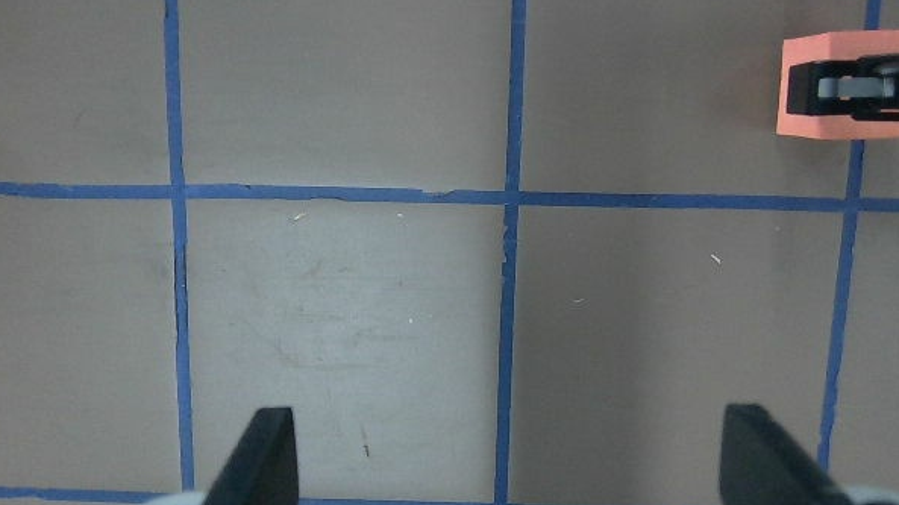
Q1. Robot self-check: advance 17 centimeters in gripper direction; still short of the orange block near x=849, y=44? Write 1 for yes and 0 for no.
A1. 1

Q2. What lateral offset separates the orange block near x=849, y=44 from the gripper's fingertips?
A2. Approximately 21.7 centimeters to the right.

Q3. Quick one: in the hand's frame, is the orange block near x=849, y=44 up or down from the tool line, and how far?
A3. Move the gripper 10.3 centimeters up.

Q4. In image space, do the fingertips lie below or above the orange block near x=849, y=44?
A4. The fingertips appear below the orange block near x=849, y=44 in the image.

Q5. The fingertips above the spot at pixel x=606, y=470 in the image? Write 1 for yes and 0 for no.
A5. 1.

